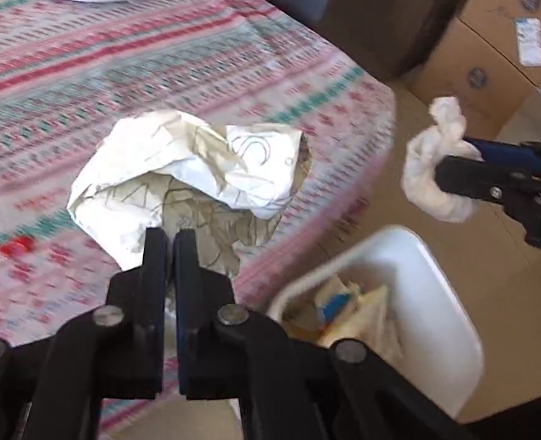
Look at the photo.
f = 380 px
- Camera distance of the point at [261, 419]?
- Estimated at 6.0 cm.
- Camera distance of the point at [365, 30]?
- Estimated at 68.5 cm.
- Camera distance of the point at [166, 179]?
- Estimated at 12.4 cm.
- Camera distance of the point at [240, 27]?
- Estimated at 42.1 cm.
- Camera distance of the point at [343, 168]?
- Estimated at 35.0 cm.
